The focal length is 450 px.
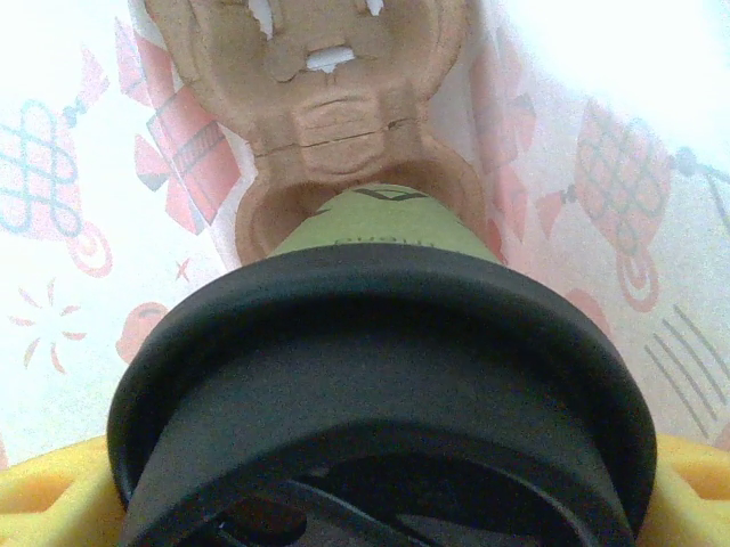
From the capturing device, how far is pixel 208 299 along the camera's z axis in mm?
60

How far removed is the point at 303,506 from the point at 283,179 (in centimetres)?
13.5

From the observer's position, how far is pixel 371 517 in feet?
0.213

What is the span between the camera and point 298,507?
0.201 feet

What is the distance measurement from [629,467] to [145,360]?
0.079 metres

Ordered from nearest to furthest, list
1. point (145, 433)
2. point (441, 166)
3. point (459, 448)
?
point (459, 448) < point (145, 433) < point (441, 166)

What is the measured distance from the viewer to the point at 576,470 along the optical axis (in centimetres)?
5.2

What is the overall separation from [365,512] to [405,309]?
3.1 cm

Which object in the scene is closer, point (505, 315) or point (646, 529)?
point (505, 315)

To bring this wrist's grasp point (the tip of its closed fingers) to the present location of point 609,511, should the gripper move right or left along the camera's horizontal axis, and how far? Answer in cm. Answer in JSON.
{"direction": "right", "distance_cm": 2.8}

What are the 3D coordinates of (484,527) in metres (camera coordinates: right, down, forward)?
(0.018, 0.040, 0.069)

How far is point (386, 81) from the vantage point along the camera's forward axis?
165 millimetres

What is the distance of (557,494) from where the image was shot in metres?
0.052

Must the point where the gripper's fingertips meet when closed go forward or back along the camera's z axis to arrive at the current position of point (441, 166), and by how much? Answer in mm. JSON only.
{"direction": "forward", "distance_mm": 89}

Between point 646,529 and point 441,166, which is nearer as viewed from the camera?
point 646,529

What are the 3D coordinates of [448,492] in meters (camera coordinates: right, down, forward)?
(0.012, 0.032, 0.065)

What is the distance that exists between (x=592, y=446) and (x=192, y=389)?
5.7 cm

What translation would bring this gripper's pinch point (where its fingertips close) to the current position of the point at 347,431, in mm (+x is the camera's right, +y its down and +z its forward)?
(-3, -19, -47)

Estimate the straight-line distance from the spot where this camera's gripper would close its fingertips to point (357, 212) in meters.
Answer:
0.050

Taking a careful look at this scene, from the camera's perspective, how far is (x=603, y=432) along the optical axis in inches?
2.82

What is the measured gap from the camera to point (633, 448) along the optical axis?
72mm

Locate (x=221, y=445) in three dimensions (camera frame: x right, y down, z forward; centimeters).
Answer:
(-1.7, 2.0, 5.1)

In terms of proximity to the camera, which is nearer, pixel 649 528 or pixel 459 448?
pixel 459 448

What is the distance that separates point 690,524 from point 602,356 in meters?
0.034

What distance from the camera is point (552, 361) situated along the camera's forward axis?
0.205 feet

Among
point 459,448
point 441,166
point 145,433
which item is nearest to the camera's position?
point 459,448

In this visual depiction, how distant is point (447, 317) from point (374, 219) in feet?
0.122
